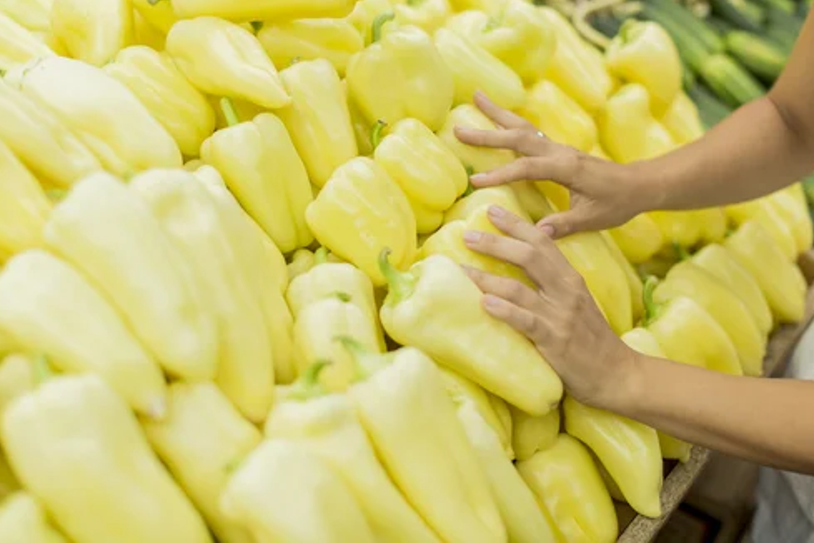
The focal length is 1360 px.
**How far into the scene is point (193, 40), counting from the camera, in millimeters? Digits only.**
773

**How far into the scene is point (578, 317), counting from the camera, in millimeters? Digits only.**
711

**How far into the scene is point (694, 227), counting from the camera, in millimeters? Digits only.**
943

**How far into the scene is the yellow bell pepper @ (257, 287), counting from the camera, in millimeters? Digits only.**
686

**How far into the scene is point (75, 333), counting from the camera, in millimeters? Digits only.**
598

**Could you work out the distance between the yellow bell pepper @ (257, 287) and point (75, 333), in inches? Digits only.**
4.5

